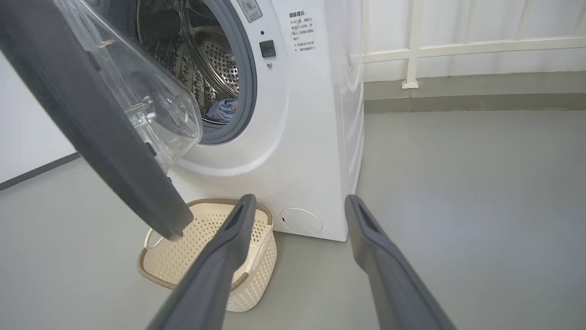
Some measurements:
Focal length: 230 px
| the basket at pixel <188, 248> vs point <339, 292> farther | the basket at pixel <188, 248> |
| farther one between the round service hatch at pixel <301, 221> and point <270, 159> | the round service hatch at pixel <301, 221> |
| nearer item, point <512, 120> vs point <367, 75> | point <512, 120> |
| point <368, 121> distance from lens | 42.2 inches |
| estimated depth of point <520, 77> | 38.0 inches |
